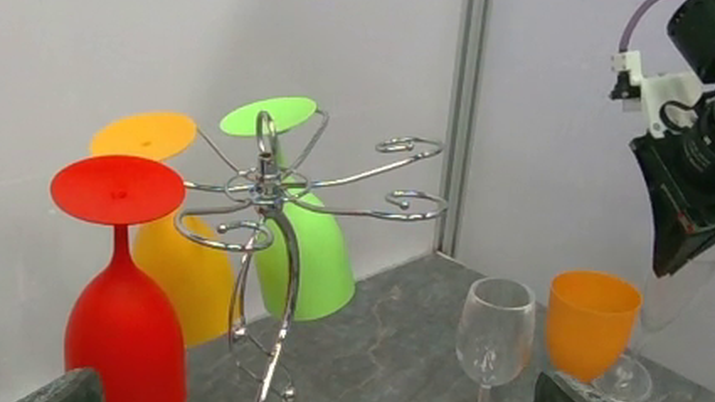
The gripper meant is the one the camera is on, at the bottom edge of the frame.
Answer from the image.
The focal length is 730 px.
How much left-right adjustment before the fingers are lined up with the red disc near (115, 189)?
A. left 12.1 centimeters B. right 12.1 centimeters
A
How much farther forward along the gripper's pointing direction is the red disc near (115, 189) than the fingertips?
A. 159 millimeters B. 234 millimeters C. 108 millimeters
B
